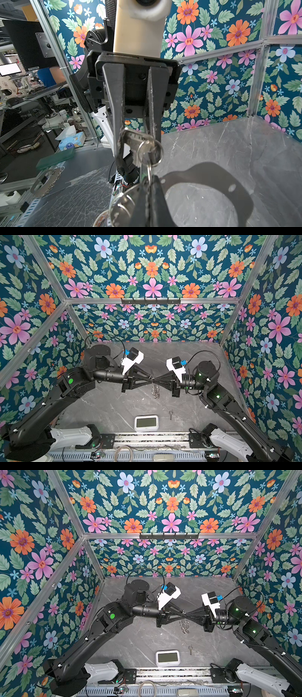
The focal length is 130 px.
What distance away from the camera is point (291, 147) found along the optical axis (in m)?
0.56

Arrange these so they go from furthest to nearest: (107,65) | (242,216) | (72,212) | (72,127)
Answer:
(72,127)
(72,212)
(242,216)
(107,65)

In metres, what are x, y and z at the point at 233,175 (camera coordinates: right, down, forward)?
(0.320, 0.226, 0.508)

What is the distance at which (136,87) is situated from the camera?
13.8 cm

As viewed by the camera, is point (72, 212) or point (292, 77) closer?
point (72, 212)

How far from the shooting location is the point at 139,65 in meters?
0.12

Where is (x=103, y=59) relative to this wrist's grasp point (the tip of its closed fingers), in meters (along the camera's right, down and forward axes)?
(-0.043, -0.095, 0.021)

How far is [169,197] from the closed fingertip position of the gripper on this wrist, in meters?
0.47

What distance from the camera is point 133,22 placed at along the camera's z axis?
106mm

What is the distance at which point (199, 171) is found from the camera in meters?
0.55

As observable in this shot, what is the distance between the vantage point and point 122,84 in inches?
4.20

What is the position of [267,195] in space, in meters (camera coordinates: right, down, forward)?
(0.387, 0.254, 0.431)

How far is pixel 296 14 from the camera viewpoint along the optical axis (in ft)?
1.64

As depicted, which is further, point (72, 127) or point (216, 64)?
point (72, 127)

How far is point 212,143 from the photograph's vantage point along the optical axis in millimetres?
663

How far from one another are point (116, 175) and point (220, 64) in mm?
763

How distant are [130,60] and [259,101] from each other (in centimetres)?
93.7

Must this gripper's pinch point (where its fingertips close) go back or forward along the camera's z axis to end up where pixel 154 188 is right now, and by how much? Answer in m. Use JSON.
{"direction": "back", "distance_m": 0.021}

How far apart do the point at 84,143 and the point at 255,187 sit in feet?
3.01

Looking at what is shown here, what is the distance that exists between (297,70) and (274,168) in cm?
40.5

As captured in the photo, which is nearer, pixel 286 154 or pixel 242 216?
pixel 242 216

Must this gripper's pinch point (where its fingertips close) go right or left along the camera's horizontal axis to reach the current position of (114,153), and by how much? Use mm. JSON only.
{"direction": "left", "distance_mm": 24}

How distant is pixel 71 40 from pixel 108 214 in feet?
2.36

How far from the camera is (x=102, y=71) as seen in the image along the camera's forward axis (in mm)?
112

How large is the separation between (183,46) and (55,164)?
0.95 m

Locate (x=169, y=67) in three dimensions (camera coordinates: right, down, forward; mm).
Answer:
(21, -49, 141)

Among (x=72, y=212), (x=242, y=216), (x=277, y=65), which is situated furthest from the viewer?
(x=277, y=65)
